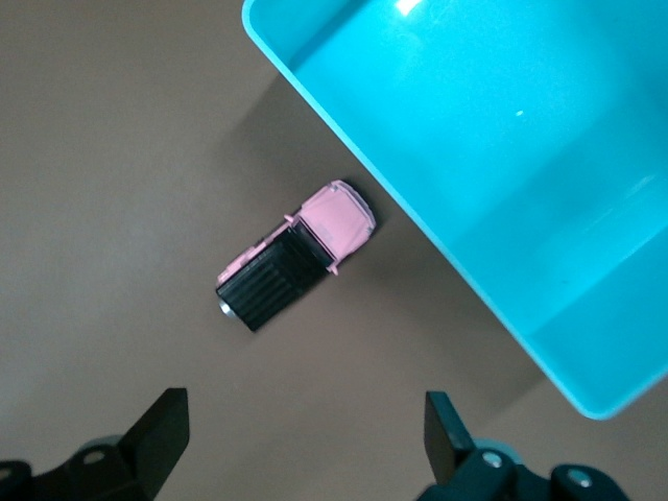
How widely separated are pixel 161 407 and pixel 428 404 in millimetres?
90

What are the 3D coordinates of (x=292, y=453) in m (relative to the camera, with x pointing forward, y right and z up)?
(0.364, -0.040, -0.182)

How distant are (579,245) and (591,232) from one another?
14 millimetres

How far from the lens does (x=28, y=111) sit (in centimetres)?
30.7

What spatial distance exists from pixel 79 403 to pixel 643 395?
1.643 ft

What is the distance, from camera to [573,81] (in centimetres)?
30.5

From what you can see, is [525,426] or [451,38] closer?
[451,38]

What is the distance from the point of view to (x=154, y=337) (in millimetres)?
342

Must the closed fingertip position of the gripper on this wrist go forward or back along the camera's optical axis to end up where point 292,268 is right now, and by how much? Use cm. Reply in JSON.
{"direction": "forward", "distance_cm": 11.8}

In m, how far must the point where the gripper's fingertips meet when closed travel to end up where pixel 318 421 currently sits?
0.215

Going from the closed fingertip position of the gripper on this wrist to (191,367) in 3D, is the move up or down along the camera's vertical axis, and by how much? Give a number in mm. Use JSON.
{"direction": "down", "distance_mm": 40}

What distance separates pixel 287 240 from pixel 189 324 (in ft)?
0.425

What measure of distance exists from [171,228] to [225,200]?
5.0 cm

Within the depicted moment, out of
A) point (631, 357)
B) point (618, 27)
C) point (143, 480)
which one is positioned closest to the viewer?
point (143, 480)

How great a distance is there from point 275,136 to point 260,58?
0.188 feet

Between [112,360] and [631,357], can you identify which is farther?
[112,360]

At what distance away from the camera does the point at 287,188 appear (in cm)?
32.1

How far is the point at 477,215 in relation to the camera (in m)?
0.325

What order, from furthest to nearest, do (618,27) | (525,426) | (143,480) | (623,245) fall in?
(525,426) > (623,245) > (618,27) > (143,480)

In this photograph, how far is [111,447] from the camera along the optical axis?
0.111 metres

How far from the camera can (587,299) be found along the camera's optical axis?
0.331 m

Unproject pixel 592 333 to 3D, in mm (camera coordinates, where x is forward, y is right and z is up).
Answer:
(303, 193, -62)

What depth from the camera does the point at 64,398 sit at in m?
0.351

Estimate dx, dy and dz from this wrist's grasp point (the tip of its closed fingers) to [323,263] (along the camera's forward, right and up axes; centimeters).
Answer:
(12.1, 0.1, 5.2)

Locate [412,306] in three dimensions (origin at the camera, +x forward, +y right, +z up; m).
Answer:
(0.340, 0.064, -0.046)

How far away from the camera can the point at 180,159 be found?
0.315 meters
